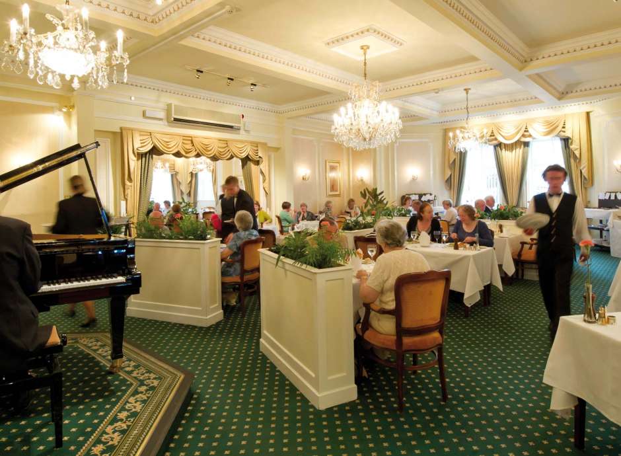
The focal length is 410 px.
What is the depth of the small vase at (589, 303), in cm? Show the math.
Edges: (590, 283), (590, 323)
True size ≈ 21.5 cm
Size in pixels = 323 − 283 = 40 px
Distance from the camera = focal length × true size ÷ size in pixels = 410 × 21.5 ÷ 40 = 220.4 cm
